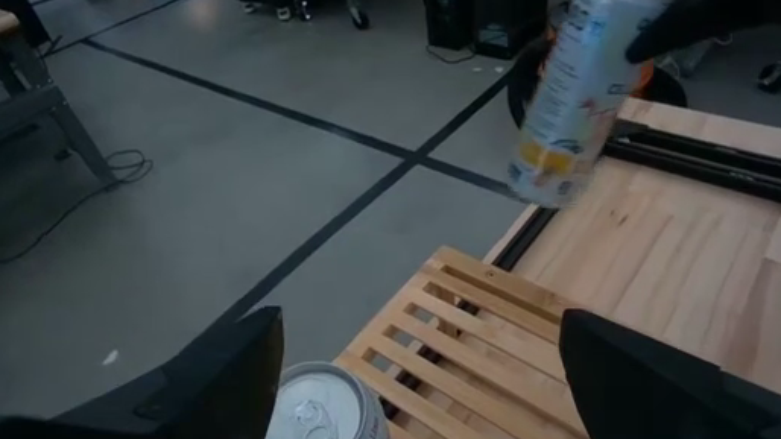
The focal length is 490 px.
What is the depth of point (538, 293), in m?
0.402
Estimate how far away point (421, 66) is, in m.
2.984
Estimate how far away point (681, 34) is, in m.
0.280
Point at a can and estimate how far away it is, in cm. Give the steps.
Location: (590, 81)
Endpoints: (546, 70), (622, 101)
Apparent size = √((622 − 546)² + (101 − 70)²) = 82 px
Actual size ≈ 5.3 cm
Distance = focal length × actual size ÷ apparent size = 490 × 5.3 ÷ 82 = 31.7 cm
